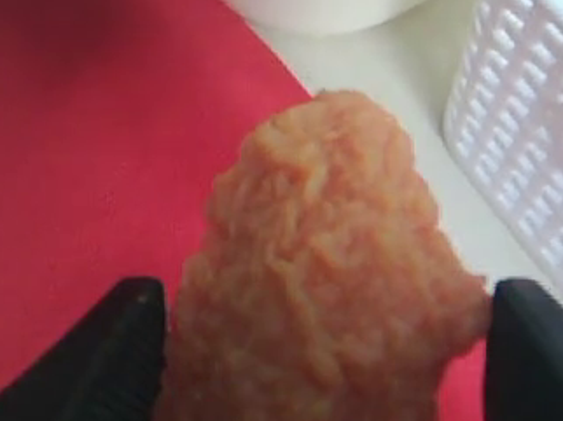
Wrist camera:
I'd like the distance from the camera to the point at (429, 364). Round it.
11 centimeters
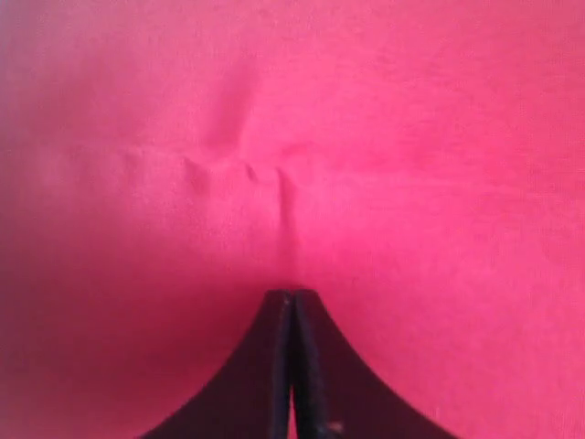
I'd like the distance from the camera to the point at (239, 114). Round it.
13 centimeters
